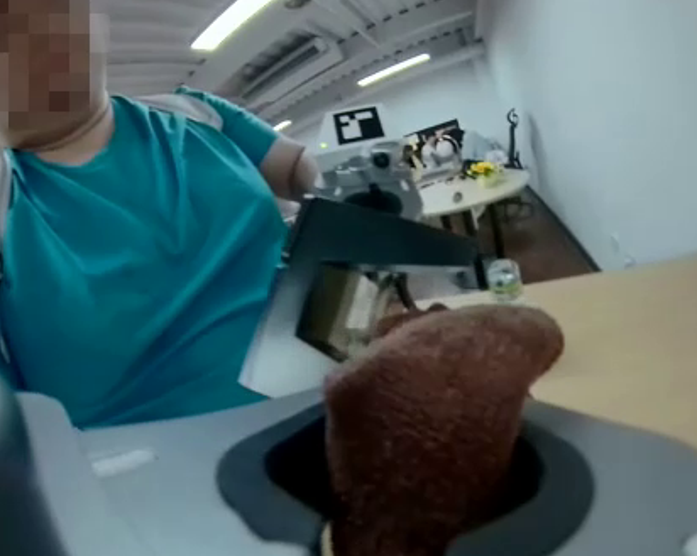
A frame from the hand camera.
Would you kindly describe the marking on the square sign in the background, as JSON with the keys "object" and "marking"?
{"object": "square sign", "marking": "blocky black-and-white pattern, like a fiducial marker"}

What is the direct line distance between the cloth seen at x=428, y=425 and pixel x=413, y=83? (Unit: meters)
My estimate is 5.59 m.

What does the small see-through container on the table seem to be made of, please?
Clear glass or plastic

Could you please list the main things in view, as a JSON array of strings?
["person in a teal shirt", "fuzzy brown object", "grey device with a dark opening", "black-and-white square marker", "tables", "yellow flowers", "small clear container", "ceiling lights", "white wall"]

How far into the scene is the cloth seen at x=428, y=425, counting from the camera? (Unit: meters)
Looks like 0.06 m.

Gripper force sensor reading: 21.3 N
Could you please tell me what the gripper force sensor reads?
21.3 N

